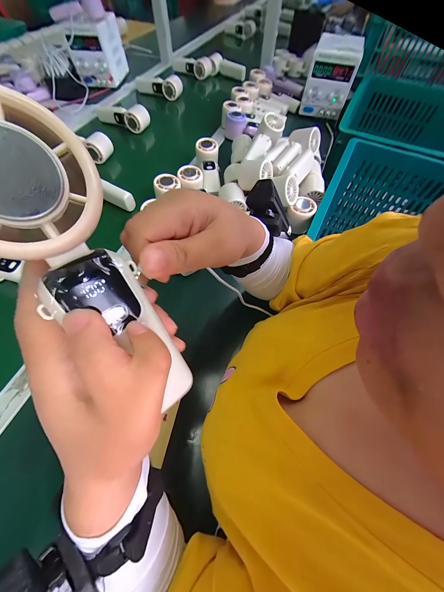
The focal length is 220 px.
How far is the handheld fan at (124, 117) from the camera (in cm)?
69.1
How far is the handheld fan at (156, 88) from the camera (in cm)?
82.5
